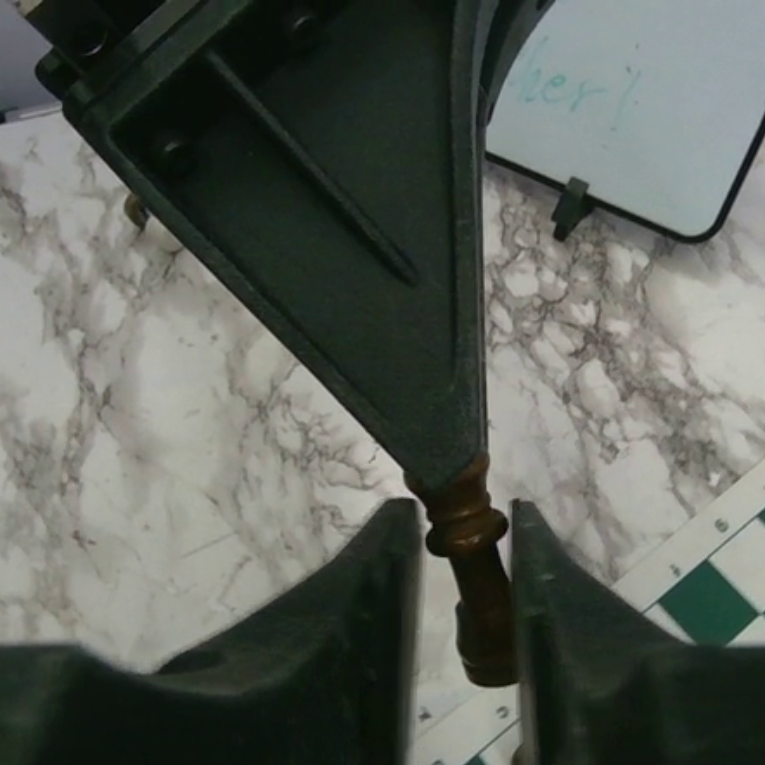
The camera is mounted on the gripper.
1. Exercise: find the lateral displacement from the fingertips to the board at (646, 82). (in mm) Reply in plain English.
The left/right displacement of the board at (646, 82) relative to the tool tip is 101 mm to the right.
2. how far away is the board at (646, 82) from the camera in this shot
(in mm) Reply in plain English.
Looking through the camera, the board at (646, 82) is about 454 mm away.
